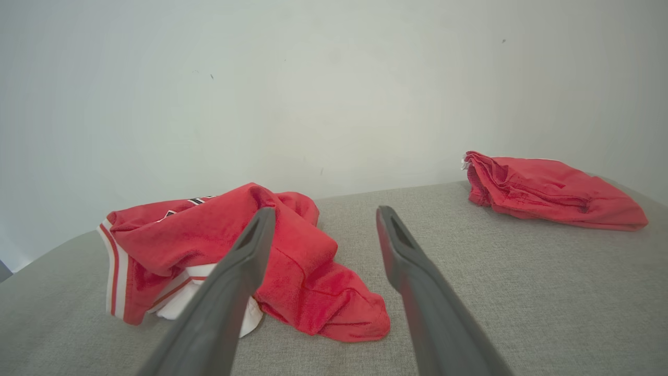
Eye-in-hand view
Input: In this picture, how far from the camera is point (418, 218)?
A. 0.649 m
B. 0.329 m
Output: B
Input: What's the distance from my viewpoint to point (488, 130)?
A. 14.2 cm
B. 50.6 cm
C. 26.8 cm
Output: B
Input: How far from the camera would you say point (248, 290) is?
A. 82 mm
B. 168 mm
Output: A
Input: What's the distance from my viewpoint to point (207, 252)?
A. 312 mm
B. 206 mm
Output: B
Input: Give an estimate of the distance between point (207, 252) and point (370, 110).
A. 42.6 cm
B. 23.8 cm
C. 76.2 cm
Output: A
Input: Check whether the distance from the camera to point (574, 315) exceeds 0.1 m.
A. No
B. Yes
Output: B
